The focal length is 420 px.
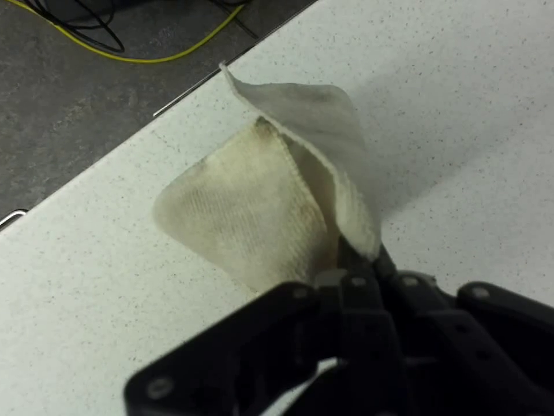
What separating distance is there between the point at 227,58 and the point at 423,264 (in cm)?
96.5

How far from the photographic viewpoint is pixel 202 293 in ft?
1.31

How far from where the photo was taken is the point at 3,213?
4.068 ft

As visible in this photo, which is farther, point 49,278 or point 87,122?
point 87,122

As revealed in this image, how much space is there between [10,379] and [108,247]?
165 mm

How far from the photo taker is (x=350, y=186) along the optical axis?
159 millimetres

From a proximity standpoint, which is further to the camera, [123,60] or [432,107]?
[123,60]

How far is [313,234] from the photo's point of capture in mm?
169

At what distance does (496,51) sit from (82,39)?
43.57 inches

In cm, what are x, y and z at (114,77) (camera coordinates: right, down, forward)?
(-45.3, -36.3, 118.5)

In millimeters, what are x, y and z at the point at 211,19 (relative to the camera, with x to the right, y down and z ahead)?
(-181, -522, 1175)

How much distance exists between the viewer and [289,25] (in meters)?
0.35

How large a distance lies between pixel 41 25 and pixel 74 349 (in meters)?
1.05

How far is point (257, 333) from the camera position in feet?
0.34

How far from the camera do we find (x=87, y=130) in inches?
47.61

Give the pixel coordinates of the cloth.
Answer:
[248, 208]

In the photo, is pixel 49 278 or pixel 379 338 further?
pixel 49 278

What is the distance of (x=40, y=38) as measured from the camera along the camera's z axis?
1141mm
